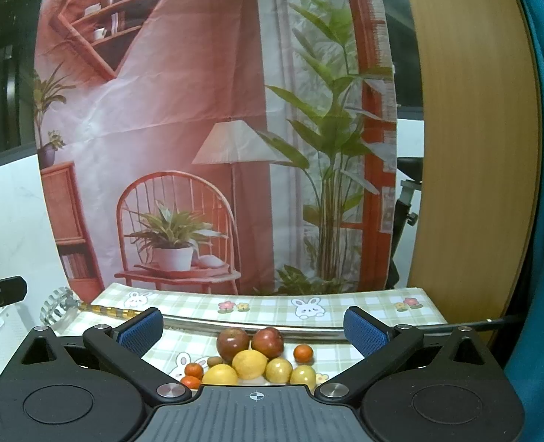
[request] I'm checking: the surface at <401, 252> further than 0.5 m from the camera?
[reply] yes
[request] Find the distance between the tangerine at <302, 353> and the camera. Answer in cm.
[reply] 46.2 cm
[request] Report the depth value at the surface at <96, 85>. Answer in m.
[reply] 0.688 m
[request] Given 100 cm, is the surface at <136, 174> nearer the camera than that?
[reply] yes
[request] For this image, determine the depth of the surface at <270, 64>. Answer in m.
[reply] 0.691 m
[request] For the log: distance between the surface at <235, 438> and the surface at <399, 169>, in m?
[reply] 1.094 m
